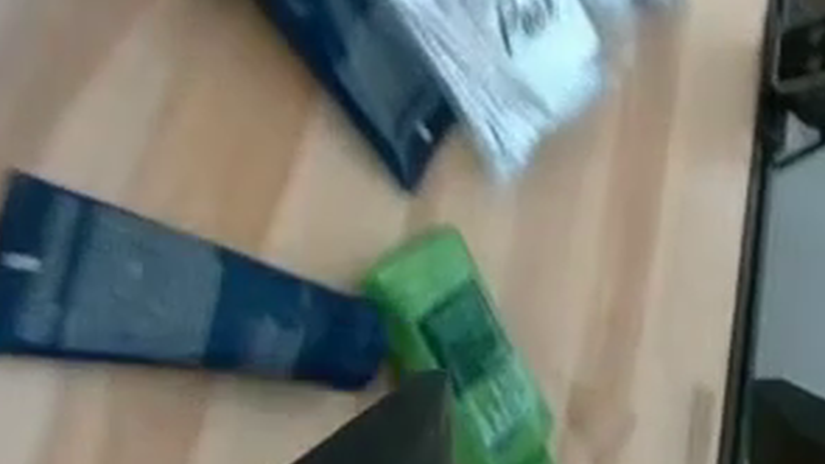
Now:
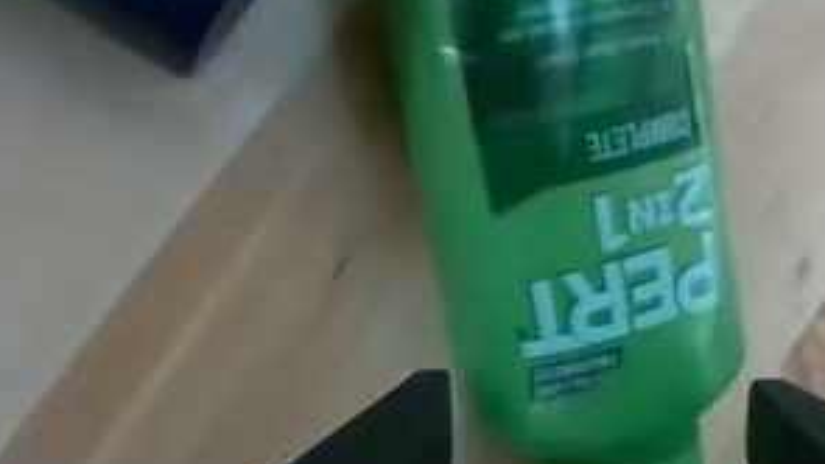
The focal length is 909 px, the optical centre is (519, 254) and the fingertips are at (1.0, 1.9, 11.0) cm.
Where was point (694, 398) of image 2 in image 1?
[537, 441]
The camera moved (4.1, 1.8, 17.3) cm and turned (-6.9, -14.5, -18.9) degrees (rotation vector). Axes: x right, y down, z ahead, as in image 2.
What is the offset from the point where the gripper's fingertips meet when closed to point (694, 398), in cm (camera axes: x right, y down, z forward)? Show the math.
Match in image 1: (537, 441)
Lens distortion: small, but the point shifts too little to triangulate reliably
Depth by eye ≈ 10.8 cm
Right of the camera = (x - centre x) * depth / focal length = (694 - 519) * 10.8 / 909 = 2.1 cm
Down from the camera = (y - centre y) * depth / focal length = (398 - 254) * 10.8 / 909 = 1.7 cm
From the fingertips = (right, down, depth) - fingertips = (2.1, 1.7, 10.8) - (1.0, 1.9, 11.0) = (1.1, -0.2, -0.2) cm
Between the fingers? yes
